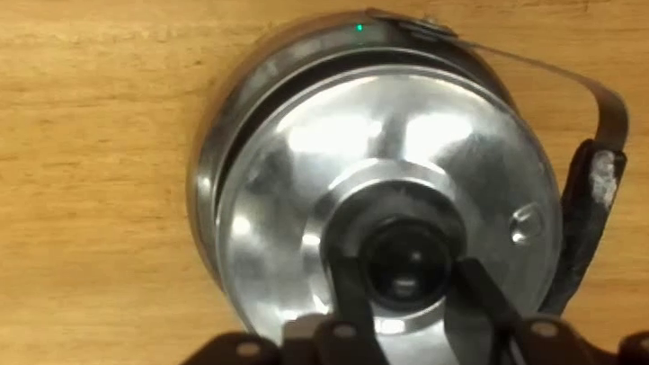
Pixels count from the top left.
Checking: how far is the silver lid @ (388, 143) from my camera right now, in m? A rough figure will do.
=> approximately 0.17 m
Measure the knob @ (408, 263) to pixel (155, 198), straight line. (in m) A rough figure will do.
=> approximately 0.13 m
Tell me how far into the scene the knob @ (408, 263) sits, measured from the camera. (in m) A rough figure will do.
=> approximately 0.17 m
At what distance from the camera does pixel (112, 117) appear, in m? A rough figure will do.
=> approximately 0.25 m
